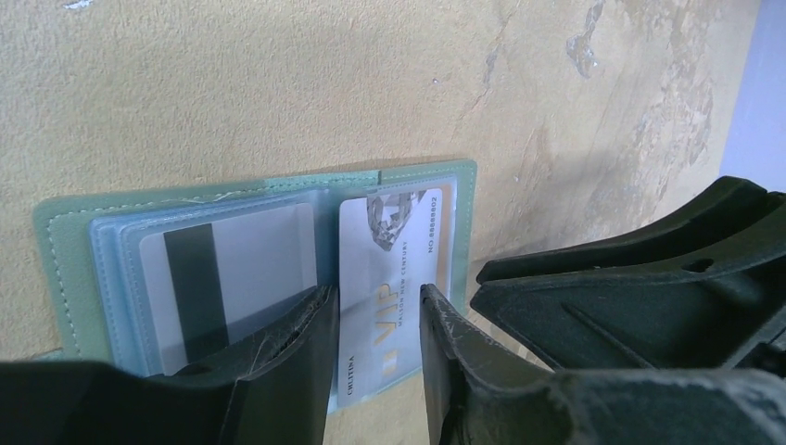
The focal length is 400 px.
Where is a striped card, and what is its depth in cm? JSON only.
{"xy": [195, 278], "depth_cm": 12.4}
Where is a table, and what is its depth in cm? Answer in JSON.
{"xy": [278, 74], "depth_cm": 12.7}
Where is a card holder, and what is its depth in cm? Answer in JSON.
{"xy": [66, 250], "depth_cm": 10.3}
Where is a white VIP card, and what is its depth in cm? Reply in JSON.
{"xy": [394, 242], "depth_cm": 16.4}
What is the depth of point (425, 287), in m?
0.15
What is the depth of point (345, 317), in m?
0.16
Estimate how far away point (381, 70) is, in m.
0.15
